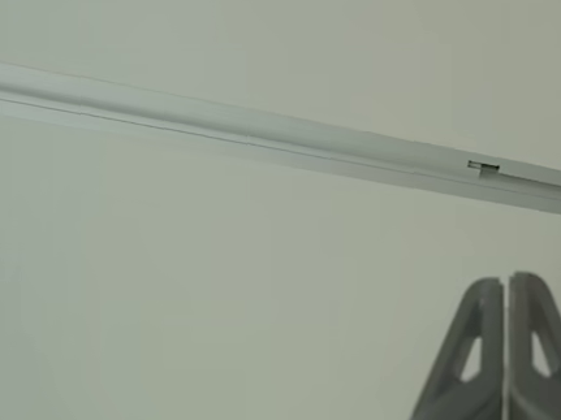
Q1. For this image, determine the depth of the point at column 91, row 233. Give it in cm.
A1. Roughly 89 cm.

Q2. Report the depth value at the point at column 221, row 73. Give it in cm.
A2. Roughly 75 cm from the viewpoint.

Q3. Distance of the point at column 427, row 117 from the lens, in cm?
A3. Somewhere near 70 cm.

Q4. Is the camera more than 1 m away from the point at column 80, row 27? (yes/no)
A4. no

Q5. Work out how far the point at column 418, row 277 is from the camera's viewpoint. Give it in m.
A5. The point at column 418, row 277 sits about 0.79 m away.

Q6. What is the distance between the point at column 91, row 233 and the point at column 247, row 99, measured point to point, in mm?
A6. 275 mm

